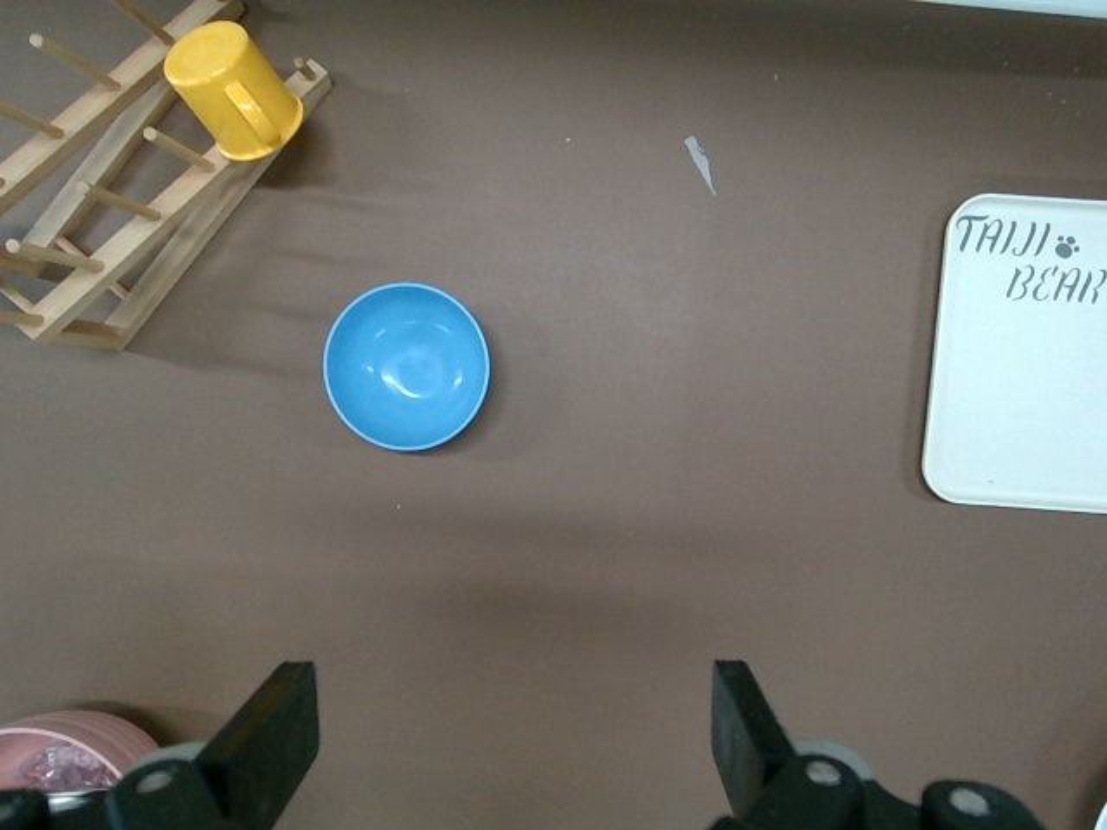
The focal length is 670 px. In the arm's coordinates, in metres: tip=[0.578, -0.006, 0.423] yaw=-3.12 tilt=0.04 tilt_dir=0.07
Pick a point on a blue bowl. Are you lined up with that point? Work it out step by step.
Blue bowl: pixel (405, 358)
Where the gripper would land: (565, 449)
Error right in the image ≈ -0.135 m
Error up in the image ≈ 0.082 m
Image right, in the arm's axes = (cos(yaw), sin(yaw)) = (cos(-3.12), sin(-3.12)) = (-1.000, -0.022)
Image up, in the arm's axes = (-sin(yaw), cos(yaw)) = (0.022, -1.000)
Move = error right · image right + error up · image up = -0.135 · (-1.000, -0.022) + 0.082 · (0.022, -1.000) = (0.137, -0.079) m
Goal = tip + move = (0.578, -0.006) + (0.137, -0.079) = (0.715, -0.085) m
Length of the move = √(0.137² + (-0.079)²) = 0.158 m
Lined up (within 0.02 m)? 0.158 ≥ 0.02, so no
